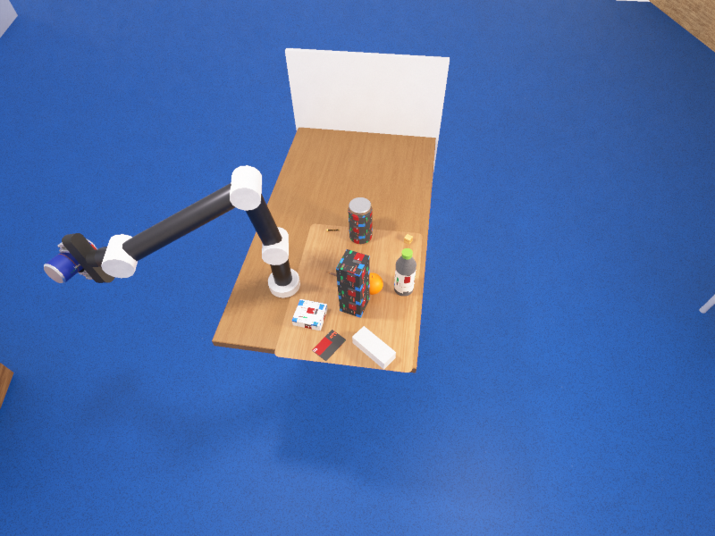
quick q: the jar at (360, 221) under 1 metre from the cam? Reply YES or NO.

NO

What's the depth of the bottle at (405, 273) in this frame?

around 1.28 metres

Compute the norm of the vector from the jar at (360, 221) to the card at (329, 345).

around 0.40 metres

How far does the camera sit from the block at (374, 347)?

around 1.22 metres

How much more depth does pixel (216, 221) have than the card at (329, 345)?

around 1.49 metres

